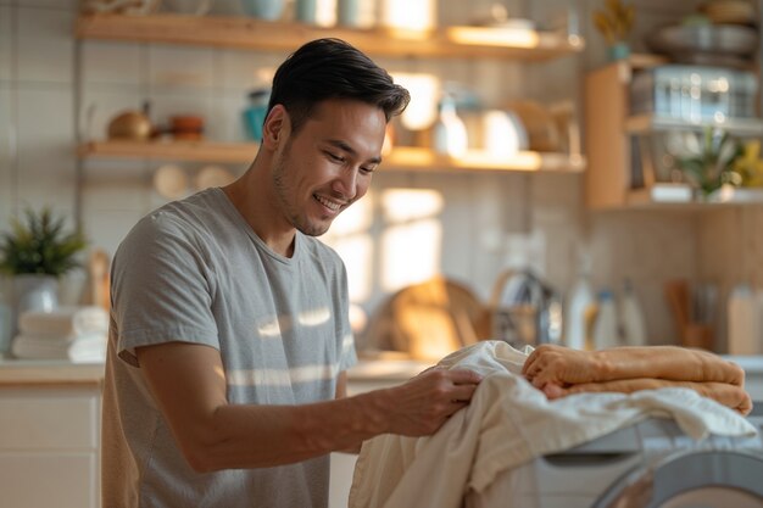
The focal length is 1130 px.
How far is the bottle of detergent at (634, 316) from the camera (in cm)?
404.3
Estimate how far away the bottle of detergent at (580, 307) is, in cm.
400.8
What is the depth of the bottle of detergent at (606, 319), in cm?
398.2
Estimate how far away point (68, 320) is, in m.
3.254
